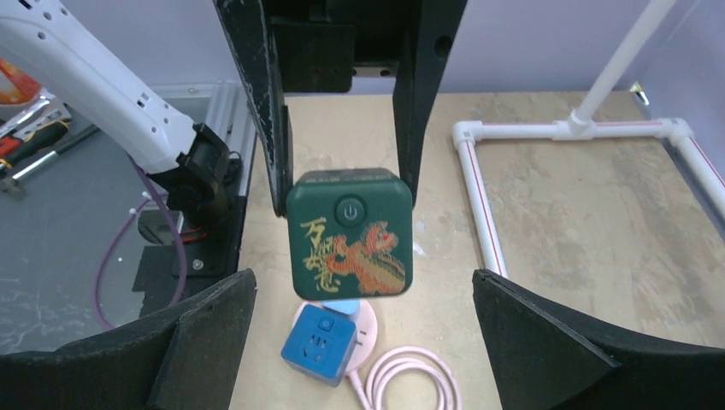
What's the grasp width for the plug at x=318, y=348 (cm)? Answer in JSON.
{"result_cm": 6.3}
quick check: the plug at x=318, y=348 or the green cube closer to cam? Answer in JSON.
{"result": "green cube"}
